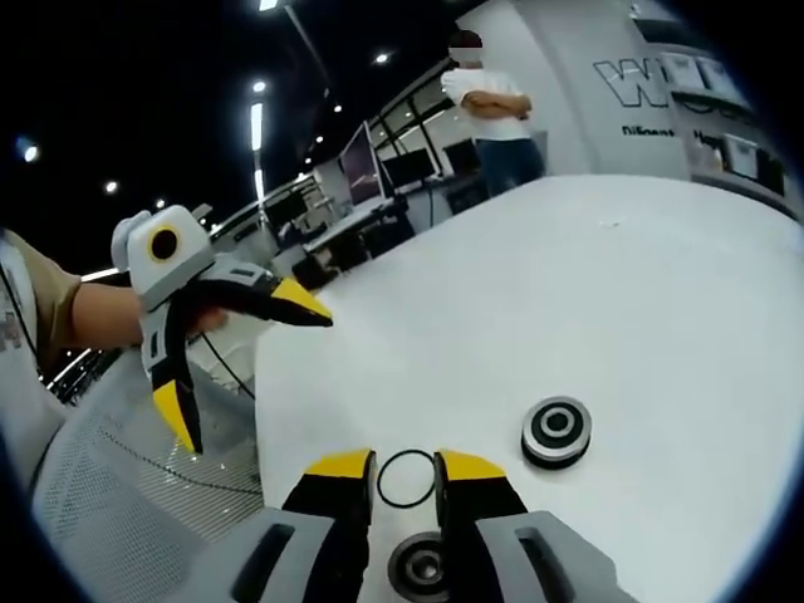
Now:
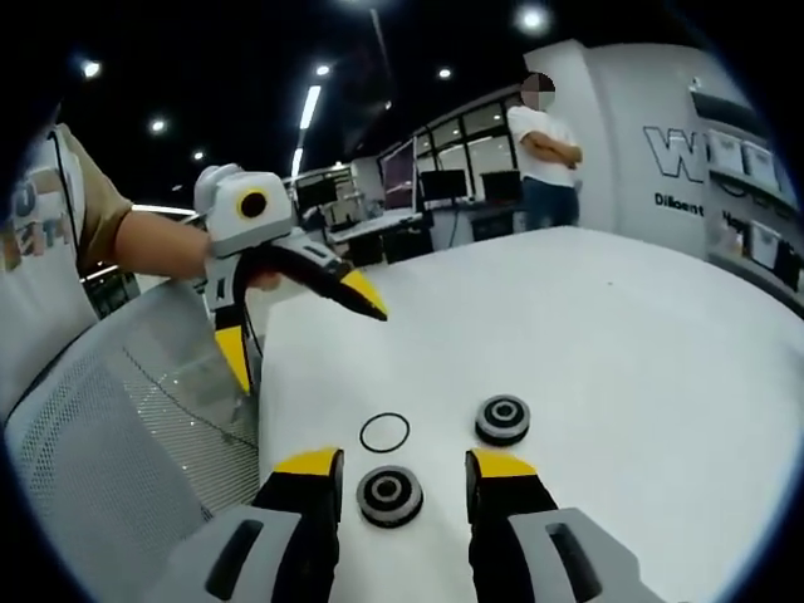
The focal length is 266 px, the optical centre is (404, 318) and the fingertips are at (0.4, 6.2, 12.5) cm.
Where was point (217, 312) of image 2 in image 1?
[153, 370]
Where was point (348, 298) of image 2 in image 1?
[287, 312]
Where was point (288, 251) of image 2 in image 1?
[217, 282]
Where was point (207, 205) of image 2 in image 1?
[124, 260]
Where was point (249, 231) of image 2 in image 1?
[170, 274]
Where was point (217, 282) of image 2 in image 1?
[151, 337]
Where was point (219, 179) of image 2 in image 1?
[130, 229]
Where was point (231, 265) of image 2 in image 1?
[162, 316]
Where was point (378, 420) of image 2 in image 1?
[397, 461]
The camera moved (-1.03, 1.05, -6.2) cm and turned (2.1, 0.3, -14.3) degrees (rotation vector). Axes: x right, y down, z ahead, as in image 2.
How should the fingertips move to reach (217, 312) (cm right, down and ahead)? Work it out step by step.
Same point in image 1: (153, 370)
Lens distortion: too large to triangulate
Depth ≈ 16.5 cm
Right of the camera ≈ -14.1 cm
Down from the camera ≈ -0.5 cm
From the fingertips = (right, down, depth) - fingertips = (-14.1, -0.5, 16.5) - (0.4, 6.2, 12.5) = (-14.5, -6.7, 4.0) cm
Is that point where the fingertips would close? no
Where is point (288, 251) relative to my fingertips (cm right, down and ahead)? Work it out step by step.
Same point in image 1: (217, 282)
Lens distortion: too large to triangulate
Depth ≈ 21.4 cm
Right of the camera ≈ -10.3 cm
Down from the camera ≈ -5.9 cm
From the fingertips = (right, down, depth) - fingertips = (-10.3, -5.9, 21.4) - (0.4, 6.2, 12.5) = (-10.7, -12.1, 8.9) cm
Is that point where the fingertips would close? no
